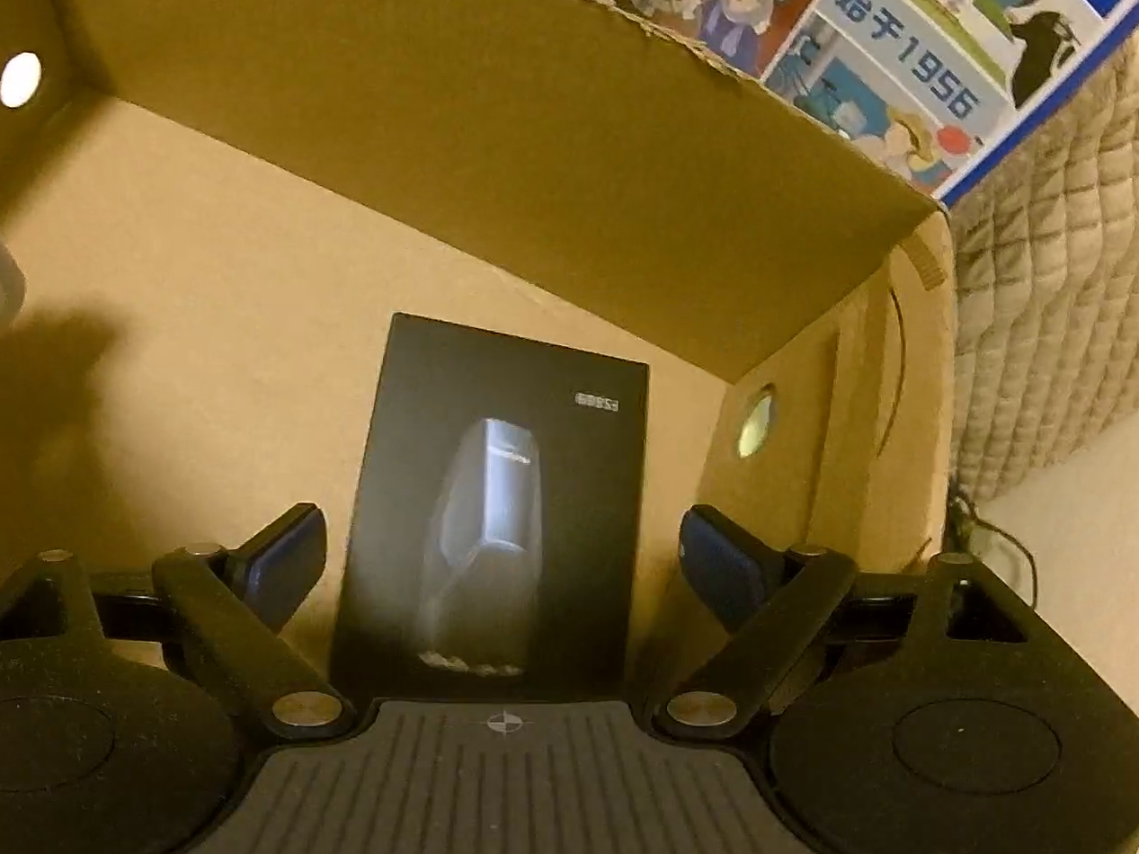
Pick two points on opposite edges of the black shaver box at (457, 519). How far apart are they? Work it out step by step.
Actual size ≈ 7.8 cm
Opposite edges: (355, 503), (634, 547)
Size in the image = √((634 − 355)² + (547 − 503)²) = 282 px
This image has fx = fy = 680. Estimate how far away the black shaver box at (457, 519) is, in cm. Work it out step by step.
Distance = focal length × actual size ÷ size in the image = 680 × 7.8 ÷ 282 = 18.8 cm
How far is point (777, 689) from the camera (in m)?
0.063
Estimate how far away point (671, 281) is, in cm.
22.2
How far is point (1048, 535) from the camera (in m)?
0.543
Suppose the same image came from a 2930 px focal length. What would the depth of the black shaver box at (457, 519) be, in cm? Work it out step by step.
Distance = focal length × actual size ÷ size in the image = 2930 × 7.8 ÷ 282 = 81.0 cm
